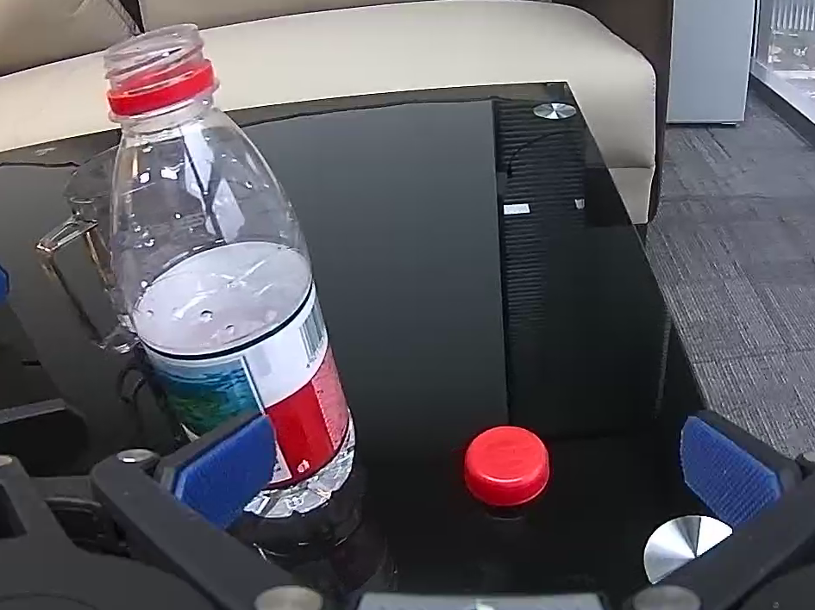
### If this camera image were flipped horizontally once, which side of the bottle near [209, 253] would the red cap near [506, 459] be on: left or right?
a: right b: left
b

### To wedge a folded napkin into the gap between the bottle near [209, 253] and the red cap near [506, 459], which side of the bottle near [209, 253] should it go against, from the camera's view: right or left?
a: right b: left
a

